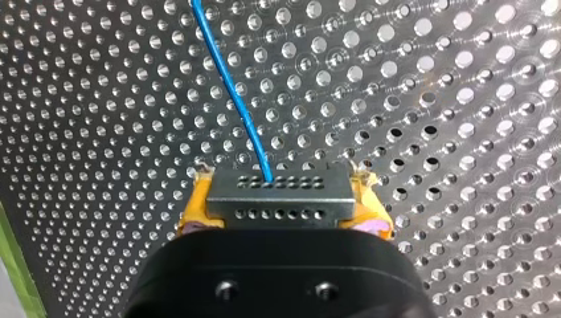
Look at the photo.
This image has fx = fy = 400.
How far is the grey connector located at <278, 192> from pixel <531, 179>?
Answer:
Approximately 18.9 cm
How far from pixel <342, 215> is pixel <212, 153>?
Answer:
Approximately 21.2 cm
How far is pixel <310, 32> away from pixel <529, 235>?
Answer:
Approximately 18.2 cm
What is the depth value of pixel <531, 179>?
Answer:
Approximately 23.3 cm
